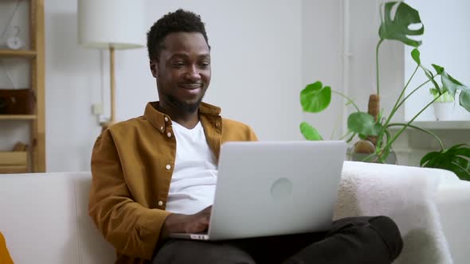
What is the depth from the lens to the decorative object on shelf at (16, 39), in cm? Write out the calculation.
Edges: (15, 25), (15, 49)
Real size across the view ≈ 13.5 cm
Apparent size = 49 − 25 = 24 px
Focal length ≈ 650 px
Distance from the camera = focal length × real size ÷ apparent size = 650 × 13.5 ÷ 24 = 365.6 cm
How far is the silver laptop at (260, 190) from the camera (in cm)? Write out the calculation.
Edges: (176, 236), (344, 142)
Real size across the view ≈ 38.4 cm
Apparent size = √((344 − 176)² + (236 − 142)²) = 193 px
Distance from the camera = focal length × real size ÷ apparent size = 650 × 38.4 ÷ 193 = 129.3 cm
